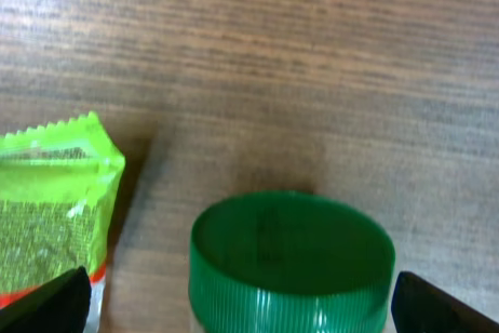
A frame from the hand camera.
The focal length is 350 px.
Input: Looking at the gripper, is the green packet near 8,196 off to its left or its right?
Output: Should be left.
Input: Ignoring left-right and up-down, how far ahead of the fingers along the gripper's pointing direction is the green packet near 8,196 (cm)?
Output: Something like 2.5 cm.
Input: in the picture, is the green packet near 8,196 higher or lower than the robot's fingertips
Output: In the picture, the green packet near 8,196 appears higher than the robot's fingertips.
